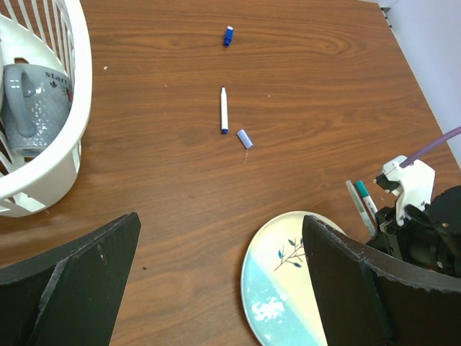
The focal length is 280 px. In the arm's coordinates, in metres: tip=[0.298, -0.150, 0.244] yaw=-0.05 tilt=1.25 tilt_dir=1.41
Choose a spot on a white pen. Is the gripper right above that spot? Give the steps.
White pen: at (225, 126)
Where the gripper would land: (164, 260)
Error right in the image ≈ 0.071 m
Error up in the image ≈ 0.200 m
Image right, in the arm's axes = (cos(yaw), sin(yaw)) = (cos(-0.05), sin(-0.05)) = (0.999, -0.050)
Image up, in the arm's axes = (-sin(yaw), cos(yaw)) = (0.050, 0.999)
Move = error right × image right + error up × image up = 0.071 × (0.999, -0.050) + 0.200 × (0.050, 0.999) = (0.081, 0.196) m
New position = tip + move = (0.298, -0.150) + (0.081, 0.196) = (0.379, 0.046) m
Length of the move = √(0.081² + 0.196²) = 0.212 m
Lined up (within 0.02 m)? 0.212 ≥ 0.02, so no
